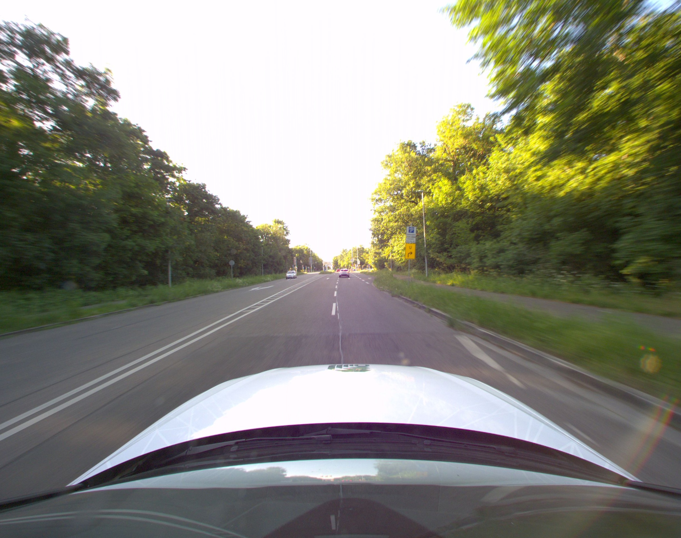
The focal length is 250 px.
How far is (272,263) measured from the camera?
69.2 meters

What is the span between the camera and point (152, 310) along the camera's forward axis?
38.2ft

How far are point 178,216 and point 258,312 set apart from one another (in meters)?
21.9

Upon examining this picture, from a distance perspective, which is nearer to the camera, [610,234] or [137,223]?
[610,234]

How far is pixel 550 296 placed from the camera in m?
9.37

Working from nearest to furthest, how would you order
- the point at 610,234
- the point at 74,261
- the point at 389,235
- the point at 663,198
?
the point at 663,198 < the point at 610,234 < the point at 74,261 < the point at 389,235

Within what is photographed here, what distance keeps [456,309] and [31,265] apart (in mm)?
21386

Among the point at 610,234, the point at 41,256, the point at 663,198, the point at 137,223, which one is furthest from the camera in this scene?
the point at 137,223

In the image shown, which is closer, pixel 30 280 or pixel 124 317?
pixel 124 317

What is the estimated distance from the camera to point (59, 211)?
14657 millimetres

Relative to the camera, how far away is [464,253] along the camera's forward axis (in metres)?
18.1

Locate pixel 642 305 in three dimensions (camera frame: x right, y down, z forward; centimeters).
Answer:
(778, 99, 667)

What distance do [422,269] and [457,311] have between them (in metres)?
26.7

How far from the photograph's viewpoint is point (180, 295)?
671 inches

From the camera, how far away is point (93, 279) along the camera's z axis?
1691 centimetres

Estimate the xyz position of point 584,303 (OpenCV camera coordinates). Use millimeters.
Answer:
(7526, 1105, 8017)

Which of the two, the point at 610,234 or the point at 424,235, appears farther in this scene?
the point at 424,235

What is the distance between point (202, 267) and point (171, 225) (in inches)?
537

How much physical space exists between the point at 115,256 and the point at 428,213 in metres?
25.3

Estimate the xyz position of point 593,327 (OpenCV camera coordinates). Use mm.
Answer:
(3566, 849, 3666)

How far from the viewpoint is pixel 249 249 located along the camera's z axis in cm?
4525

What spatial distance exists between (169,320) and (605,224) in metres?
16.2

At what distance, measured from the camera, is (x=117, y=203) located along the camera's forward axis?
61.9 feet
